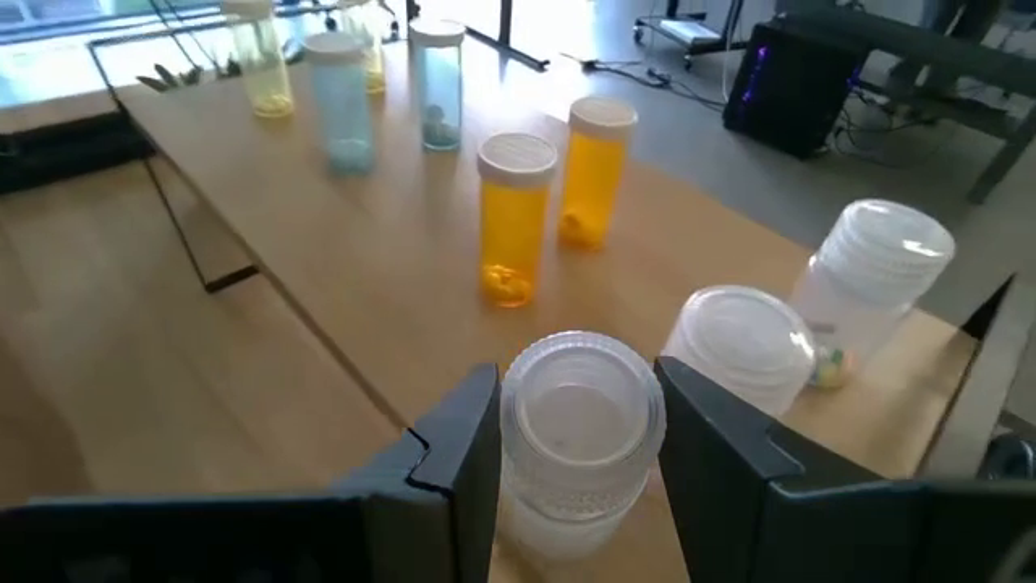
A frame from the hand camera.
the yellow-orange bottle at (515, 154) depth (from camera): 16.8 centimeters
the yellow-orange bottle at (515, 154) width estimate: 2.1 centimeters
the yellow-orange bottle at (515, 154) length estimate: 6.5 centimeters
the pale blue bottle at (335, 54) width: 2.3 centimeters
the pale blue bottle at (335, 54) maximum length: 6.2 centimeters
